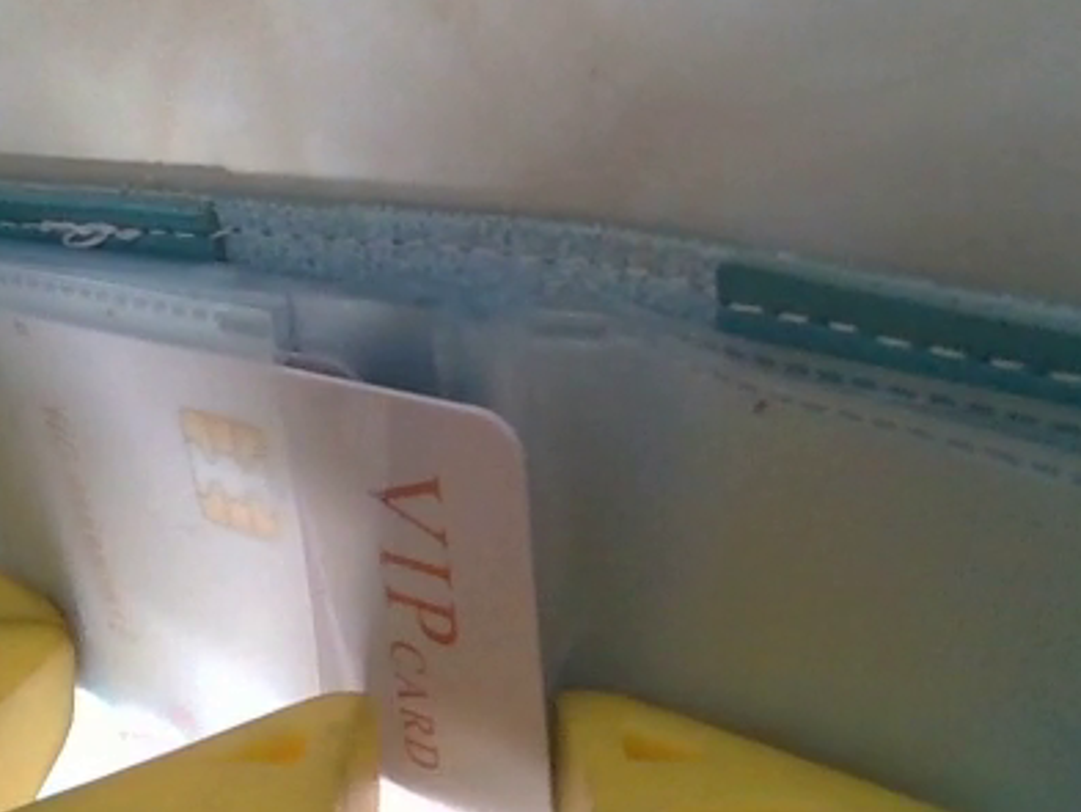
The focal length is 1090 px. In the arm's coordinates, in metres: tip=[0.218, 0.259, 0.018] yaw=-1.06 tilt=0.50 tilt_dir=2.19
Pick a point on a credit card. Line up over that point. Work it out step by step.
Credit card: pixel (405, 488)
Where the gripper would land: (467, 742)
Error right in the picture ≈ -0.005 m
Error up in the picture ≈ 0.026 m
Picture right, in the arm's axes = (cos(yaw), sin(yaw)) = (cos(-1.06), sin(-1.06)) = (0.489, -0.872)
Picture up, in the arm's axes = (-sin(yaw), cos(yaw)) = (0.872, 0.489)
Move = error right × picture right + error up × picture up = -0.005 × (0.489, -0.872) + 0.026 × (0.872, 0.489) = (0.020, 0.017) m
Target = tip + move = (0.218, 0.259) + (0.020, 0.017) = (0.238, 0.276) m
Distance to move = √(0.020² + 0.017²) = 0.026 m
Lined up already (within 0.02 m)? 0.026 ≥ 0.02, so no
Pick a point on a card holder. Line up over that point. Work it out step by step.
Card holder: pixel (955, 488)
Where the gripper would land: (467, 742)
Error right in the picture ≈ 0.032 m
Error up in the picture ≈ 0.035 m
Picture right, in the arm's axes = (cos(yaw), sin(yaw)) = (cos(-1.06), sin(-1.06)) = (0.489, -0.872)
Picture up, in the arm's axes = (-sin(yaw), cos(yaw)) = (0.872, 0.489)
Move = error right × picture right + error up × picture up = 0.032 × (0.489, -0.872) + 0.035 × (0.872, 0.489) = (0.046, -0.011) m
Target = tip + move = (0.218, 0.259) + (0.046, -0.011) = (0.264, 0.248) m
Distance to move = √(0.046² + (-0.011)²) = 0.047 m
Lined up already (within 0.02 m)? 0.047 ≥ 0.02, so no
